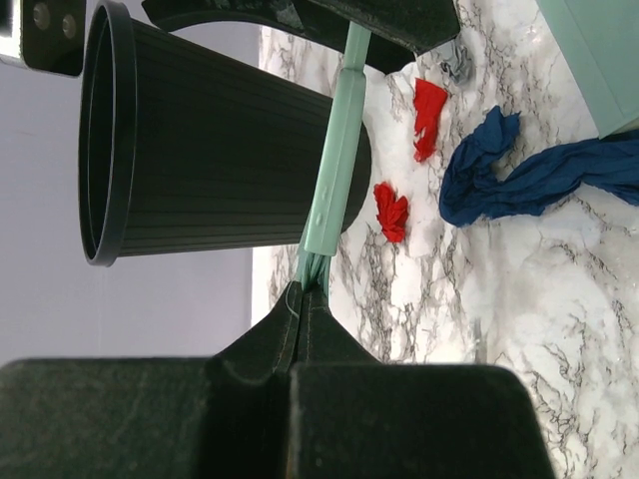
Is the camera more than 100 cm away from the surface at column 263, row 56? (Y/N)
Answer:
N.
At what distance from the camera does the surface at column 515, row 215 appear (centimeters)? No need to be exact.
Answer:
31 cm.
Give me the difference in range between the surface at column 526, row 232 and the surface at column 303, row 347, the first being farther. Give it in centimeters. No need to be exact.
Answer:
23 cm.
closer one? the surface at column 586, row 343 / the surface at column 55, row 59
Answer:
The surface at column 55, row 59.
